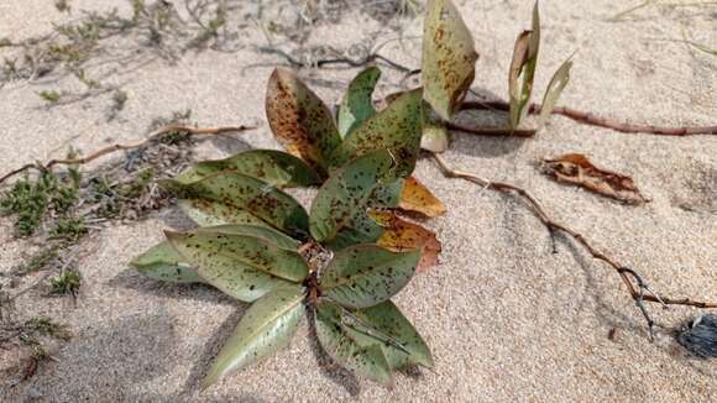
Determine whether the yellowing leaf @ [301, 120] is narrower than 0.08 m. yep
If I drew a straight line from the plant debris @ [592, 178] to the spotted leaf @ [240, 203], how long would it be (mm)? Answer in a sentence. As the crow flies, the plant debris @ [592, 178] to the spotted leaf @ [240, 203] is 258 mm.
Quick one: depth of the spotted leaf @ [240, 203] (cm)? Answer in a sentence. The spotted leaf @ [240, 203] has a depth from the camera of 58.6 cm.
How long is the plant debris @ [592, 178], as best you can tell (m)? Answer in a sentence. End to end, the plant debris @ [592, 178] spans about 0.081 m.
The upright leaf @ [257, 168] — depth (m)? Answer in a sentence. The upright leaf @ [257, 168] appears at a camera distance of 0.615 m.
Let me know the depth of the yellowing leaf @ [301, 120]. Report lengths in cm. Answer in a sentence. The distance between the lens and the yellowing leaf @ [301, 120] is 62.4 cm.
